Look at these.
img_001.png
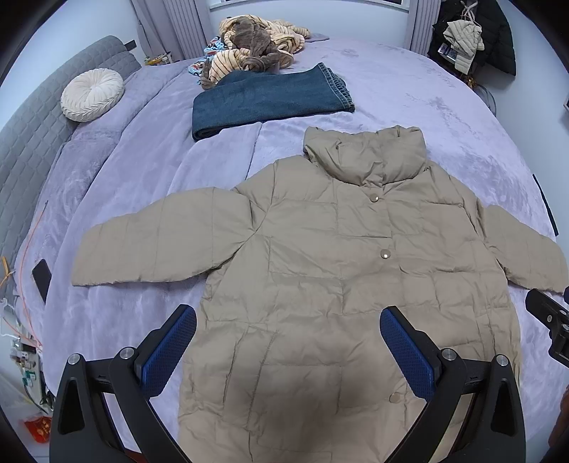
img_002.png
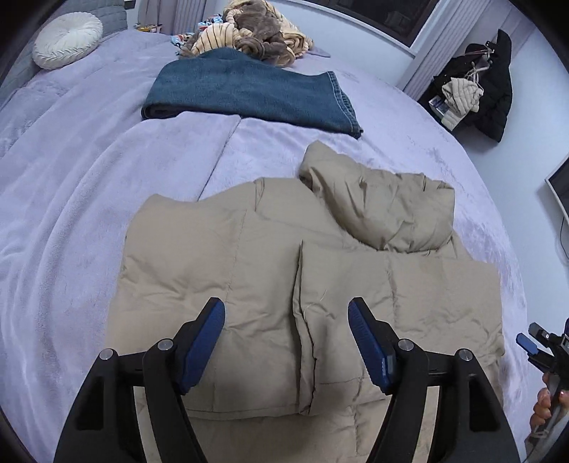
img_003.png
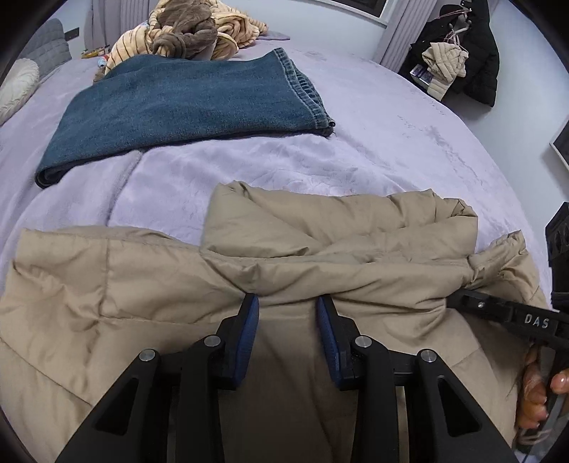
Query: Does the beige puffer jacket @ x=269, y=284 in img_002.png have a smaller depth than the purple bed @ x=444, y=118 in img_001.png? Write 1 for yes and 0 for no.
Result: 1
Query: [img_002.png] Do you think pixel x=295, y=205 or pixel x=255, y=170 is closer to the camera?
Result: pixel x=295, y=205
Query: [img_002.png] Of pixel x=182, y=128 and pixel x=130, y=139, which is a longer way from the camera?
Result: pixel x=182, y=128
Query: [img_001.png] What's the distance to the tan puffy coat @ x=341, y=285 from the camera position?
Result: approx. 11.2 in
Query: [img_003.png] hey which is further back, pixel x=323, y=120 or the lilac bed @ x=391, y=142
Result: the lilac bed @ x=391, y=142
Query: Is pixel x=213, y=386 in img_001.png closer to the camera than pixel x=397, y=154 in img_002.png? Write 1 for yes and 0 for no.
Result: 1
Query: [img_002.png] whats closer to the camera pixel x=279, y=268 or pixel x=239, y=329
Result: pixel x=239, y=329
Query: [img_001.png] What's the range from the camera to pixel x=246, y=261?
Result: approx. 12.1 in
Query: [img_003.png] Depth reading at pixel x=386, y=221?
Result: approx. 6.4 in
